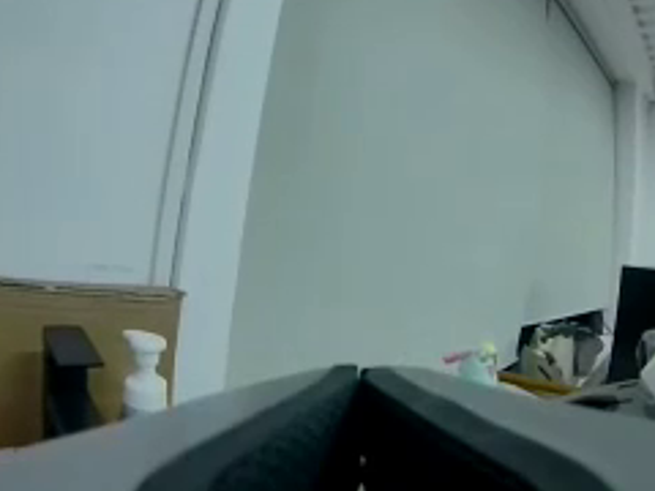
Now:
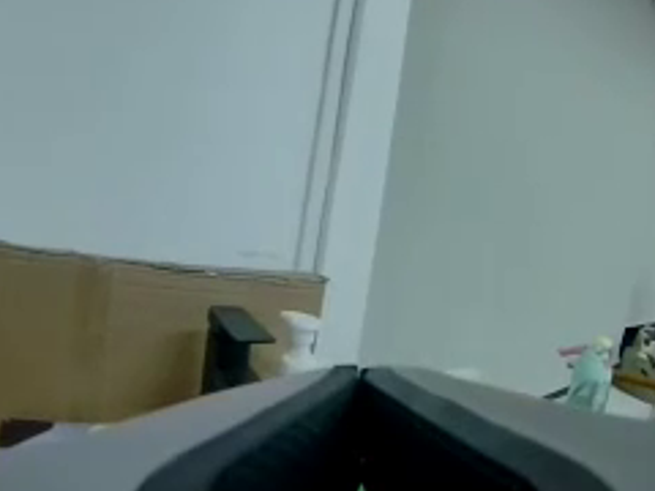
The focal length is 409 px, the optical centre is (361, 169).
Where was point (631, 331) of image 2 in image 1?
[528, 329]
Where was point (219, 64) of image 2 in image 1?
[64, 59]
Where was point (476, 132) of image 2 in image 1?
[360, 136]
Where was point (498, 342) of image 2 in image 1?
[388, 348]
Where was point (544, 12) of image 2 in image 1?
[435, 18]
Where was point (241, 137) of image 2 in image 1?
[86, 140]
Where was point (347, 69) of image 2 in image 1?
[207, 68]
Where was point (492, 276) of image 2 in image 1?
[379, 283]
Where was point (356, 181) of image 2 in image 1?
[214, 187]
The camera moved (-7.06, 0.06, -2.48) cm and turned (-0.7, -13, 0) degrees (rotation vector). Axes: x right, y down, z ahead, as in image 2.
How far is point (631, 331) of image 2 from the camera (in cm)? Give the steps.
Same point in image 1: (528, 329)
Lens distortion: too large to triangulate
Estimated depth ≈ 179.2 cm
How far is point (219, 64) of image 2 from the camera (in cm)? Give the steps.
Same point in image 1: (64, 59)
Lens distortion: too large to triangulate
Estimated depth ≈ 54.1 cm
